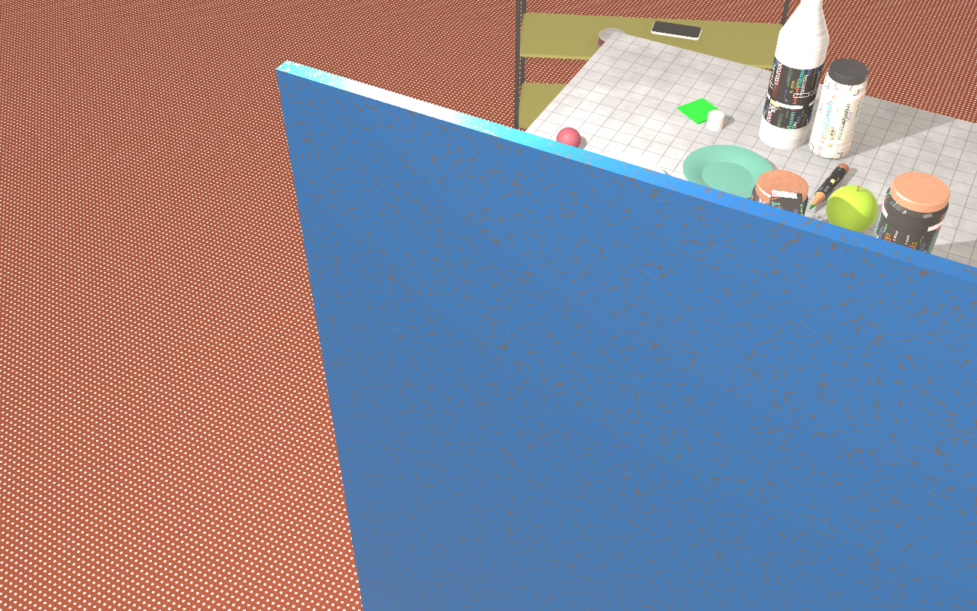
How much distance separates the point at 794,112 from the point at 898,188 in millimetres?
314

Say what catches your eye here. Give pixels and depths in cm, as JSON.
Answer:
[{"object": "cap", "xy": [715, 121], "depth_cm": 177.8}, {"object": "ball", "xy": [569, 137], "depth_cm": 172.3}]

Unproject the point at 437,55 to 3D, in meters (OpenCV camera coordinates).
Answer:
(-0.176, -0.866, 3.702)

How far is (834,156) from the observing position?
5.654 feet

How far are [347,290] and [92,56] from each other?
110.19 inches

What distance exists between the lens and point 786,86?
167.8 centimetres

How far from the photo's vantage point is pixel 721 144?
5.703 feet

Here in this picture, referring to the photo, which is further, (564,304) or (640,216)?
(564,304)

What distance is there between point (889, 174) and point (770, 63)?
1.544 meters

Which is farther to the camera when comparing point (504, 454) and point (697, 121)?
point (697, 121)

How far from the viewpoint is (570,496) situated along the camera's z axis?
1362 millimetres

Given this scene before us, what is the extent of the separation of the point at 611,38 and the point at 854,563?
1.161 meters

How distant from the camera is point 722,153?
1.729 metres

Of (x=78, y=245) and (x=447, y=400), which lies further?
(x=78, y=245)

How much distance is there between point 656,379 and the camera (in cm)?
114.9

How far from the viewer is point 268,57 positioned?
12.125ft

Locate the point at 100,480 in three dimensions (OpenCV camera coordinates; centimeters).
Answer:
(-86.7, 39.0, 238.8)

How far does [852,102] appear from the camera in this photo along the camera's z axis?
5.427ft
